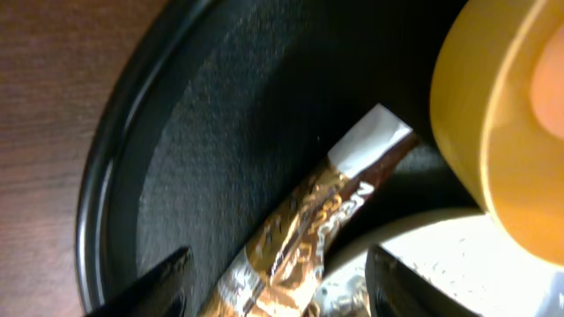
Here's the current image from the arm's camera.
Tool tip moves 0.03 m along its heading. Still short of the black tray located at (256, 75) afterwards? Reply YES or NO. YES
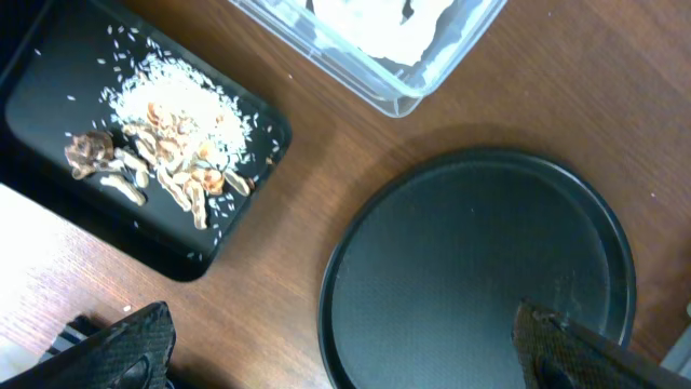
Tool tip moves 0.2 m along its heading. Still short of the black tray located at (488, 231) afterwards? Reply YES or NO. YES
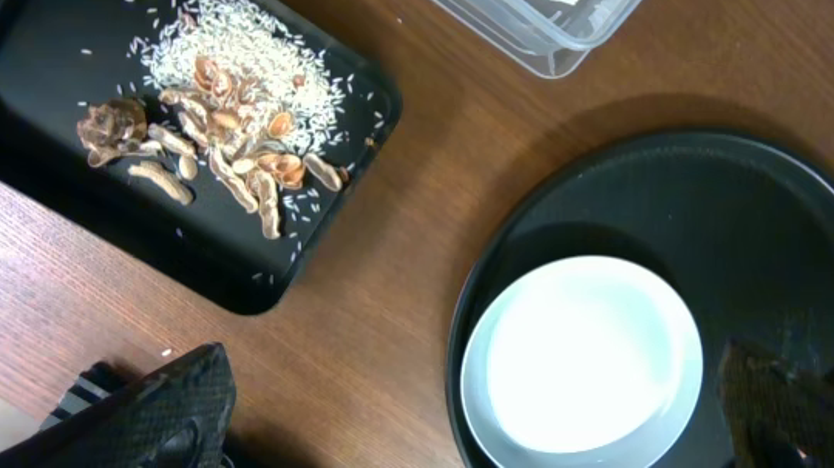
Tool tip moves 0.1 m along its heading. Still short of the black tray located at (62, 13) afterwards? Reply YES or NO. YES
